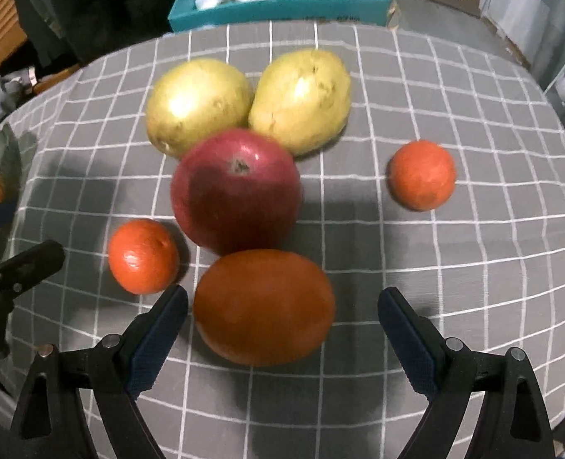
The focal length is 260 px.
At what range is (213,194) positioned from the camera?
0.355ft

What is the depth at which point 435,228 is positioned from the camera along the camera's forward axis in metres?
0.155

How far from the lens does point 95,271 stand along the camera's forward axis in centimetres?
15.8

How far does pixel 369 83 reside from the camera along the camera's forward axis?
18.4 cm

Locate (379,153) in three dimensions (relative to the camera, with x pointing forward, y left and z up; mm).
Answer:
(173, -71, 55)

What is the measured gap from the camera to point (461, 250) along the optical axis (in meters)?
0.148

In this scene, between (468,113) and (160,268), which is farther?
(468,113)

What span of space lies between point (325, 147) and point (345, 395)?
0.544 ft

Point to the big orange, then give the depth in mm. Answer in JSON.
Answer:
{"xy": [263, 307], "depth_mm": 95}

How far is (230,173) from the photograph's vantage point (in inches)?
4.37

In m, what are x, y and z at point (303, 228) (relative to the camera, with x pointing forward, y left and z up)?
(0.165, -0.014, 0.001)

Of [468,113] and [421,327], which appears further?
[468,113]

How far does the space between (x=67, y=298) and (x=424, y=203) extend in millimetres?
271

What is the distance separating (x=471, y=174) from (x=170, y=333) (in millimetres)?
225

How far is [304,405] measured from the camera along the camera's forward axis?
4.86 inches

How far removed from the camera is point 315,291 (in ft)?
0.334

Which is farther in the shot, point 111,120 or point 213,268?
point 111,120

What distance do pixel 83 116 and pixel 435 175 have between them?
31.7cm
